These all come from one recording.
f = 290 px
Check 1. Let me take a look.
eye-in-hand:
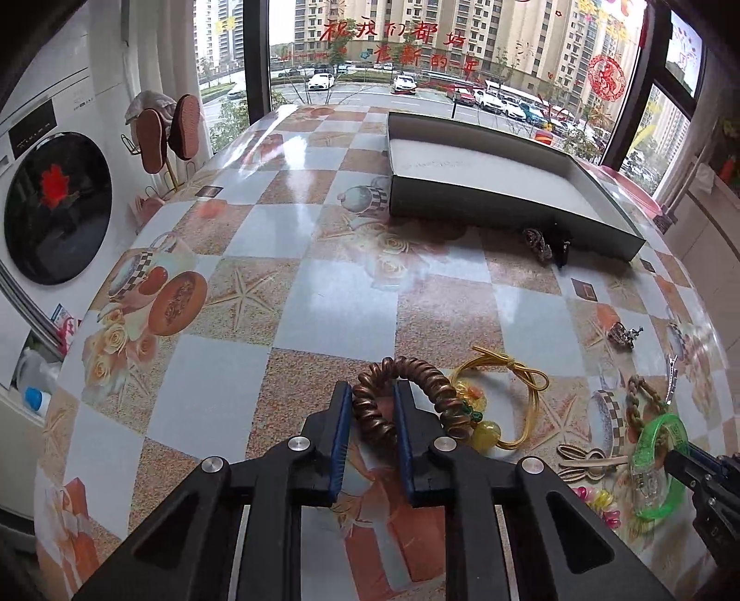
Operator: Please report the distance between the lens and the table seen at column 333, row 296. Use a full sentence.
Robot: The distance between the lens and the table seen at column 333, row 296 is 6.5 inches.
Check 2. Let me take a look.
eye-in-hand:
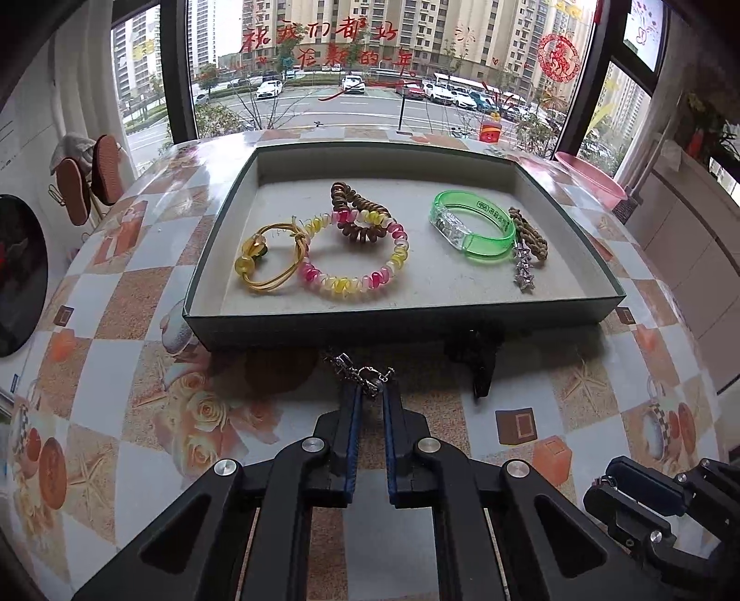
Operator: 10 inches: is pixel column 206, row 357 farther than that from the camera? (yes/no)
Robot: no
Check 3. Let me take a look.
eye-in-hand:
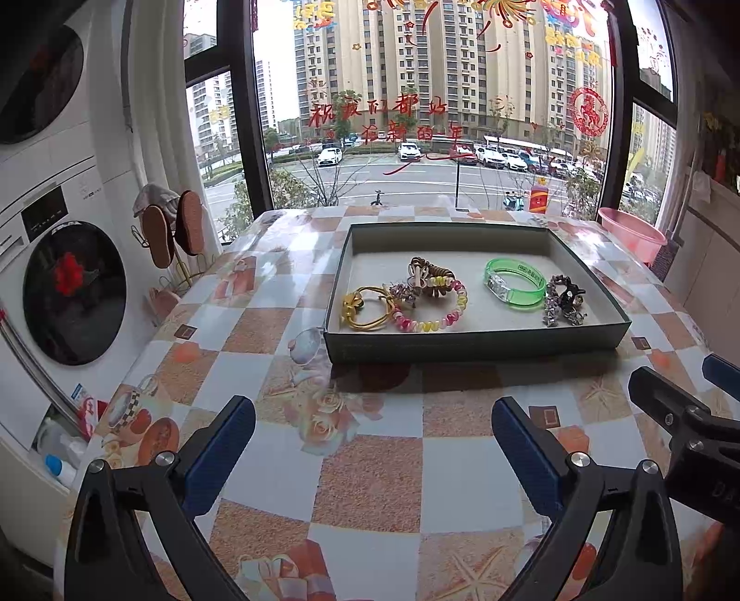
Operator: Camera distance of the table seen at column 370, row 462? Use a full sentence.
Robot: The table seen at column 370, row 462 has a depth from the camera of 6.5 inches.
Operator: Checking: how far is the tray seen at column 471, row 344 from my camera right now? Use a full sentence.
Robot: The distance from the camera to the tray seen at column 471, row 344 comes out to 8.1 inches.
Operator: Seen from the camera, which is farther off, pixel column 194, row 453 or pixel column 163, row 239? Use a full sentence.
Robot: Of the two, pixel column 194, row 453 and pixel column 163, row 239, the farther is pixel column 163, row 239.
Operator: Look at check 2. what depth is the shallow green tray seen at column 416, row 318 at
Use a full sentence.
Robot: From the lens, the shallow green tray seen at column 416, row 318 is about 5.3 inches away.
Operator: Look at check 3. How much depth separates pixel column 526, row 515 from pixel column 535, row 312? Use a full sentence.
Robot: From the viewpoint, pixel column 535, row 312 is farther than pixel column 526, row 515 by approximately 5.3 inches.
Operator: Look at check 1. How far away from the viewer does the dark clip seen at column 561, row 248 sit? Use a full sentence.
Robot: The scene depth at the dark clip seen at column 561, row 248 is 7.7 inches.
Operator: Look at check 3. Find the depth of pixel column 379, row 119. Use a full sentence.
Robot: The distance from the camera to pixel column 379, row 119 comes out to 38.0 inches.
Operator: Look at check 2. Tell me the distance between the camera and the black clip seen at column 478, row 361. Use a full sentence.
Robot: The black clip seen at column 478, row 361 lies at roughly 5.5 inches from the camera.
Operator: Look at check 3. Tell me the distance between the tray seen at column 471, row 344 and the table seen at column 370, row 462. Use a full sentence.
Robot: The straight-line distance between the tray seen at column 471, row 344 and the table seen at column 370, row 462 is 4.4 inches.
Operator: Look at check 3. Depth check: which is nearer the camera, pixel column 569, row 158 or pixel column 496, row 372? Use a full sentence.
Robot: In the depth comparison of pixel column 569, row 158 and pixel column 496, row 372, the closer one is pixel column 496, row 372.
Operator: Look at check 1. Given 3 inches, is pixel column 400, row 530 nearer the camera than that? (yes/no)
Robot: no
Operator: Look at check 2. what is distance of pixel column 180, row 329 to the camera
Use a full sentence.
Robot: Along the camera's viewing axis, pixel column 180, row 329 is 5.8 inches out.
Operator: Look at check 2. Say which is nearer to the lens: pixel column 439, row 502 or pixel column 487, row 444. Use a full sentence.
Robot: In the depth comparison of pixel column 439, row 502 and pixel column 487, row 444, the closer one is pixel column 439, row 502.
